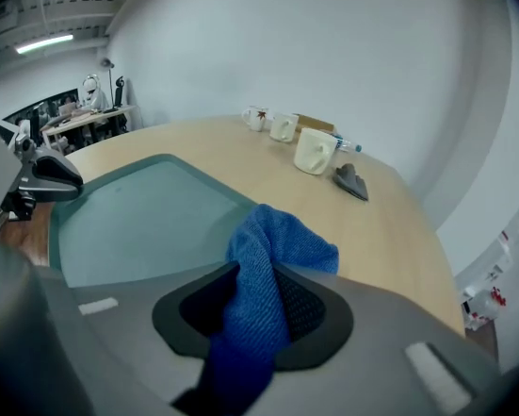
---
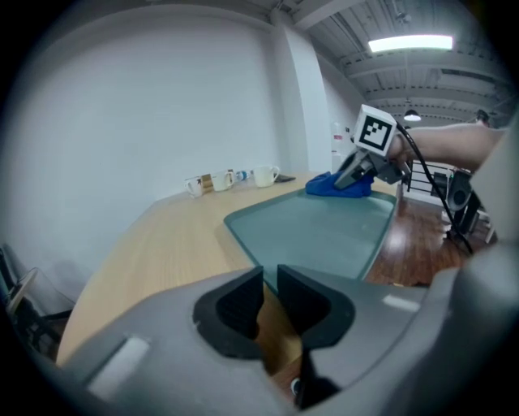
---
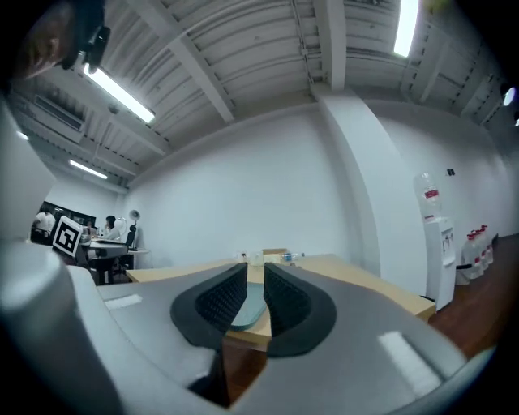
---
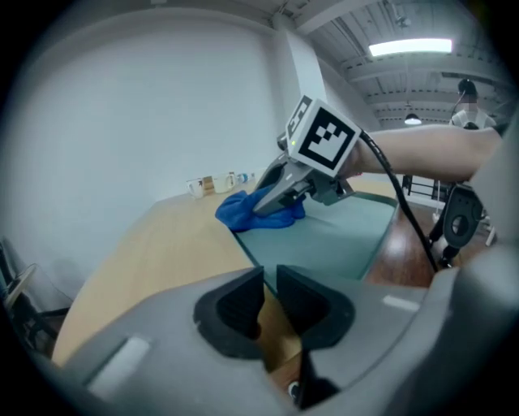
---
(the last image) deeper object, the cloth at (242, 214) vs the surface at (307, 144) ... cloth at (242, 214)
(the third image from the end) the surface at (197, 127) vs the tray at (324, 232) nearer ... tray at (324, 232)
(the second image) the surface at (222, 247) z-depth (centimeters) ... 17.9
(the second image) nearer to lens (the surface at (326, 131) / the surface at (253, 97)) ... surface at (253, 97)
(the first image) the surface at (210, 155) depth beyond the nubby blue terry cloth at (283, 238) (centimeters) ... 17.5
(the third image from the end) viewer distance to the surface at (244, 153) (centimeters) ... 97.6
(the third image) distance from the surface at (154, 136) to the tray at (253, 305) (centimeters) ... 316.5
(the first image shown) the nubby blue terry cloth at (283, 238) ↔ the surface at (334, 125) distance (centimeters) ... 79.3
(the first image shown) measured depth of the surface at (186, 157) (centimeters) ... 27.3
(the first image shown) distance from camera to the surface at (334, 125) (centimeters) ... 63.3
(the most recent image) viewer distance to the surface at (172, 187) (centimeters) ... 76.1
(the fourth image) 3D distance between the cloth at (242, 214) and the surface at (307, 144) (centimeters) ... 15.4
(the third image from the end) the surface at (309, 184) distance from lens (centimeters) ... 32.8
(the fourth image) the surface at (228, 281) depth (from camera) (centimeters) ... 7.5
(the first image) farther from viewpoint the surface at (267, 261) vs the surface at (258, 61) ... surface at (258, 61)
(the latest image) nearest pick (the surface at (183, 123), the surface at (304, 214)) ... surface at (304, 214)
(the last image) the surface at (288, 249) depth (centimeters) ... 16.1
